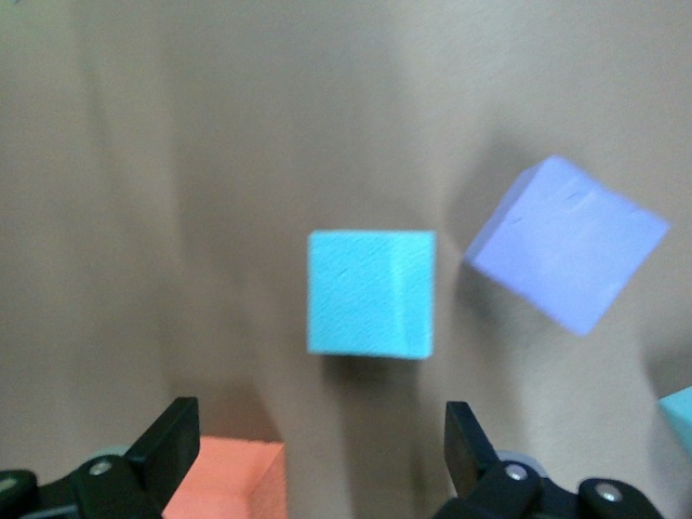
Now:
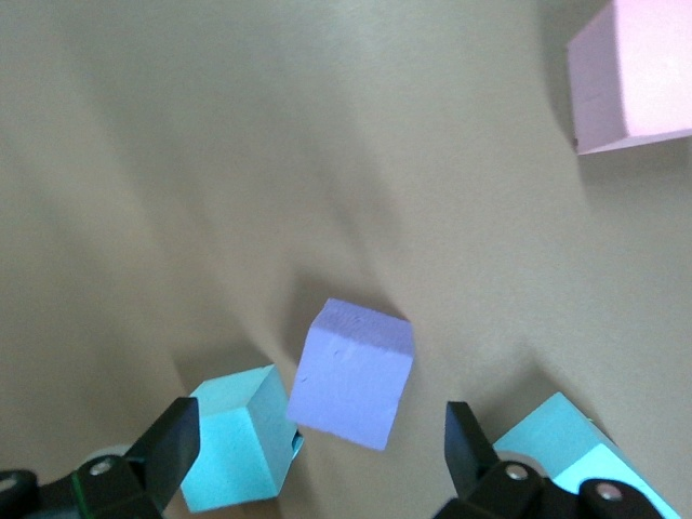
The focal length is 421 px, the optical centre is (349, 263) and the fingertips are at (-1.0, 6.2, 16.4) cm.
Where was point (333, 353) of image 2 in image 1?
[566, 197]
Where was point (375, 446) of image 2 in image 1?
[579, 325]
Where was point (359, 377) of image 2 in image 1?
[589, 234]
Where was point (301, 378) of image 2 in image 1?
[512, 219]
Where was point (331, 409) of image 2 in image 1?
[537, 266]
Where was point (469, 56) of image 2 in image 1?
out of view
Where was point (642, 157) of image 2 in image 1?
out of view
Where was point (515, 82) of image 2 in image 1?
out of view
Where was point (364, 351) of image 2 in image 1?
[607, 203]
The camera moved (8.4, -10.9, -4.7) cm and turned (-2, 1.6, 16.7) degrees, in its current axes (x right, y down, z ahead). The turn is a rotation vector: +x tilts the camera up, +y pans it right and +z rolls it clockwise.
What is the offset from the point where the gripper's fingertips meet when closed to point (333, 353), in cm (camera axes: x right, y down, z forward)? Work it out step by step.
Match in image 1: (566, 197)
Lens distortion: small
With the camera's turn undone = (566, 197) rotated by (2, -1.6, -16.7) degrees = (523, 125)
Disparity in y = 125 − 353 = -228 px
Pixels from centre = 125 − 263 = -138 px
Depth = (focal length × move down − pixels from centre × move ahead) / disparity = (421 × (-10.9) − (-138) × (-4.7)) / (-228) = (-4588.9 − 648.6) / (-228) = -5237.5 / (-228) = 23.0 cm
Right of the camera = (x − centre x) × depth / focal length = (333 − 349) × 23.0 / 421 = -0.9 cm
Down from the camera = (y − centre y) × depth / focal length = (353 − 263) × 23.0 / 421 = 4.9 cm
From the fingertips = (right, down, depth) − fingertips = (-0.9, 4.9, 23.0) − (-1.0, 6.2, 16.4) = (0.1, -1.3, 6.6) cm
Between the fingers? no
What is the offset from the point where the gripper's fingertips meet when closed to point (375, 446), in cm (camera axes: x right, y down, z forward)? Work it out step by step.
Match in image 1: (579, 325)
Lens distortion: small
With the camera's turn undone = (579, 325) rotated by (2, -1.6, -16.7) degrees = (570, 244)
Disparity in y = 244 − 446 = -202 px
Pixels from centre = 244 − 263 = -19 px
Depth = (focal length × move down − pixels from centre × move ahead) / disparity = (421 × (-10.9) − (-19) × (-4.7)) / (-202) = (-4588.9 − 89.3) / (-202) = -4678.2 / (-202) = 23.2 cm
Right of the camera = (x − centre x) × depth / focal length = (375 − 349) × 23.2 / 421 = 1.4 cm
Down from the camera = (y − centre y) × depth / focal length = (446 − 263) × 23.2 / 421 = 10.1 cm
From the fingertips = (right, down, depth) − fingertips = (1.4, 10.1, 23.2) − (-1.0, 6.2, 16.4) = (2.4, 3.9, 6.8) cm
Between the fingers? no
